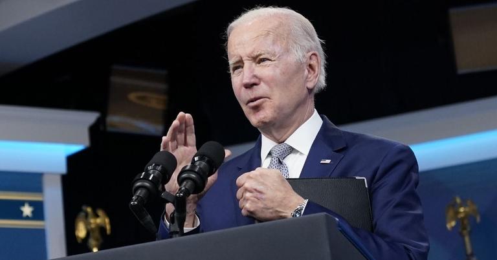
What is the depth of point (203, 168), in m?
3.88
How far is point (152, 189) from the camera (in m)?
3.84
